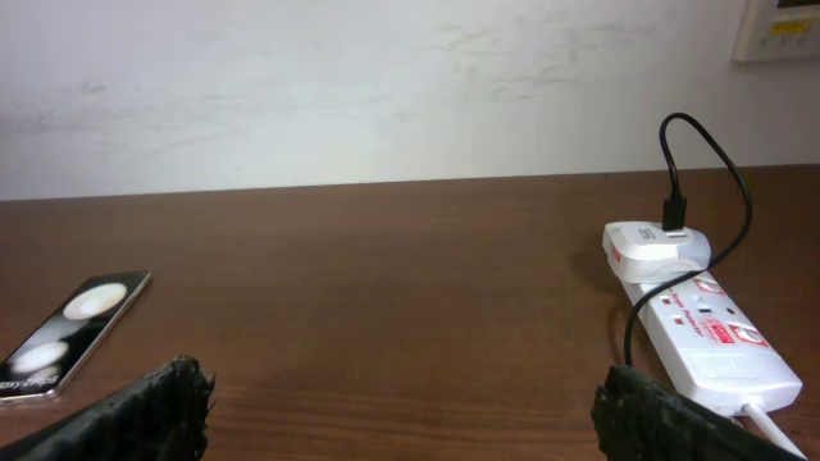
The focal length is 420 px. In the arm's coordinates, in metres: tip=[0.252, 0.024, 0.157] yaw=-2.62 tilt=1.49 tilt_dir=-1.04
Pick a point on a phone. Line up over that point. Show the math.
Phone: at (39, 369)
Spot straight below the gripper: below the picture
Error right in the picture ~ -0.324 m
Error up in the picture ~ 0.173 m
Picture right, in the arm's axes = (cos(yaw), sin(yaw)) = (cos(-2.62), sin(-2.62)) = (-0.867, -0.498)
Picture up, in the arm's axes = (-sin(yaw), cos(yaw)) = (0.498, -0.867)
Move = error right * picture right + error up * picture up = -0.324 * (-0.867, -0.498) + 0.173 * (0.498, -0.867) = (0.367, 0.011) m
Goal = tip + move = (0.252, 0.024) + (0.367, 0.011) = (0.619, 0.035) m
Length of the move = sqrt(0.367**2 + 0.011**2) = 0.367 m
Already lined up (within 0.02 m)? 0.367 >= 0.02, so no
